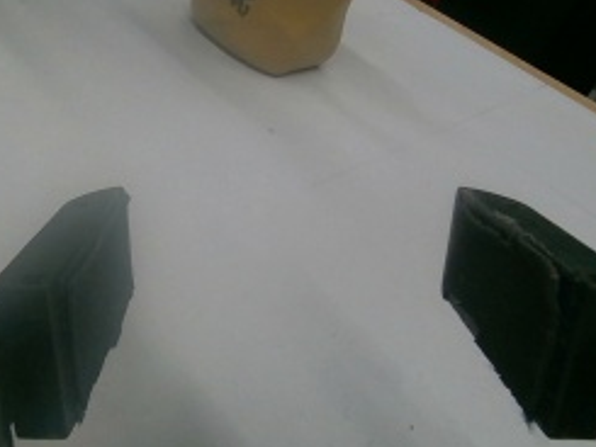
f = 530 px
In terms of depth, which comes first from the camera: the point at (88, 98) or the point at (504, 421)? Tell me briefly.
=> the point at (504, 421)
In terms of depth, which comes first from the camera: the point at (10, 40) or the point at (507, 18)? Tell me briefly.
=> the point at (10, 40)
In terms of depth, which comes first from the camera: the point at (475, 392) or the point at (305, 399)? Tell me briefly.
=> the point at (305, 399)
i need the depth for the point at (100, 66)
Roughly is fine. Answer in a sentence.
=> Its depth is about 23 cm.
